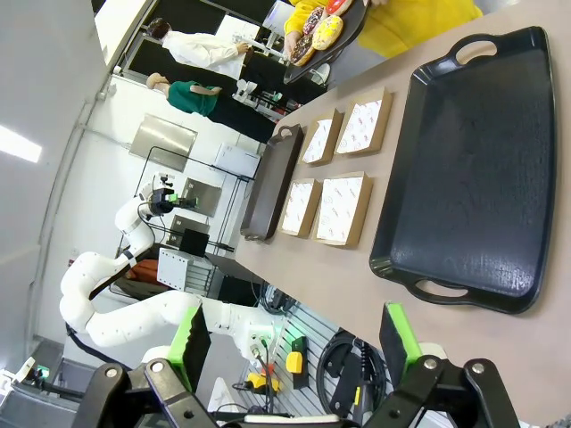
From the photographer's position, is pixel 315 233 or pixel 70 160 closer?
pixel 315 233

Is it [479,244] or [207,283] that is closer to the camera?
[479,244]

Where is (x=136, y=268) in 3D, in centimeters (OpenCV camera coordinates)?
(-188.9, 59.0, 374.1)

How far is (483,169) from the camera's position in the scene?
37.7cm

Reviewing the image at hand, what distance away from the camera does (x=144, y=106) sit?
376.8cm

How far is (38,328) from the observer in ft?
10.59

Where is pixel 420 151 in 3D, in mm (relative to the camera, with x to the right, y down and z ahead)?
(223, -117, 499)

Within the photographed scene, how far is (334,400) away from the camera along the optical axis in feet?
2.24

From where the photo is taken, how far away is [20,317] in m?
2.74

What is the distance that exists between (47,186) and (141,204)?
278.9cm

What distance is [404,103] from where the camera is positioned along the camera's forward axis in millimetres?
579

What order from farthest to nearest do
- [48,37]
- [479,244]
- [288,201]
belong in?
[48,37] > [288,201] > [479,244]

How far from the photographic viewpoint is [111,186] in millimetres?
3659

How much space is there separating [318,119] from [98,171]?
11.985ft

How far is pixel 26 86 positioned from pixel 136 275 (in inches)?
105.30

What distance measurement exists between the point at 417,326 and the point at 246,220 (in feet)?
2.86

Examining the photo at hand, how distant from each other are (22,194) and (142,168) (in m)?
1.71

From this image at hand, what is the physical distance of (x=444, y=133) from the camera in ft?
1.50

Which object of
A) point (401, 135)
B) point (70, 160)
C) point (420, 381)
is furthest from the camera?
point (70, 160)

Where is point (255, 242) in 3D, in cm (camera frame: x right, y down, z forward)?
(-10.4, 6.8, 108.1)

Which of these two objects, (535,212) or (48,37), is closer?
(535,212)

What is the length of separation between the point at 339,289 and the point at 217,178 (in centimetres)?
385.0

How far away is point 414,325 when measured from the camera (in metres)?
0.42
